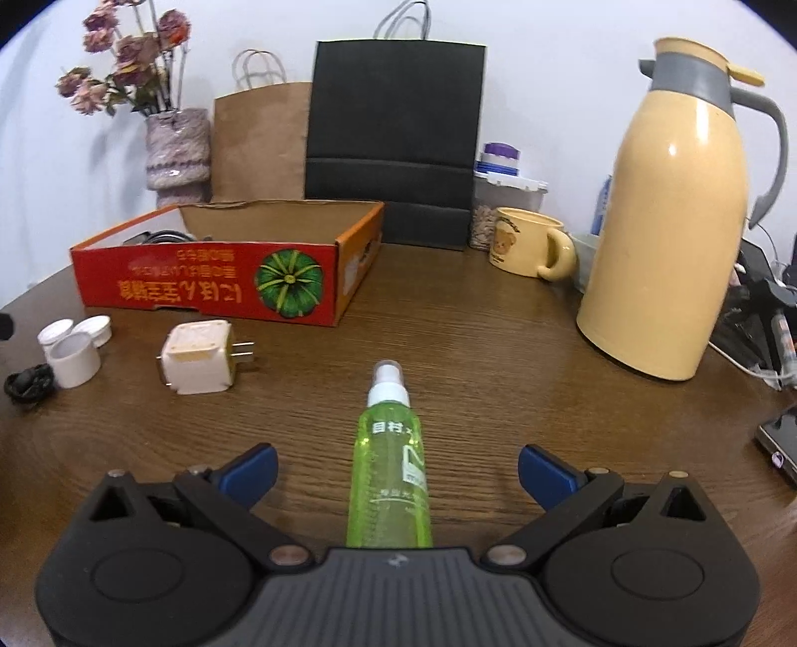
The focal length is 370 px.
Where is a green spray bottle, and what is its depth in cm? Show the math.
Position in the image: (391, 458)
Endpoints: (353, 454), (424, 453)
Apparent span = √((424 - 353)² + (454 - 453)²) = 71 px
Physical span ≈ 2.5 cm
Depth = focal length · physical span / apparent span = 370 · 2.5 / 71 = 13.0 cm
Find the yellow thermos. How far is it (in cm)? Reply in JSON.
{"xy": [667, 208], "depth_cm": 21.6}
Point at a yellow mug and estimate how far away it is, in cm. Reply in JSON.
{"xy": [527, 244], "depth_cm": 44.4}
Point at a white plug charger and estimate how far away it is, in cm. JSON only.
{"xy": [199, 364], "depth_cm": 20.5}
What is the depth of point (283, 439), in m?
0.193
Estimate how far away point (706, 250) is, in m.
0.211
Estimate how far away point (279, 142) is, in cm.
52.0
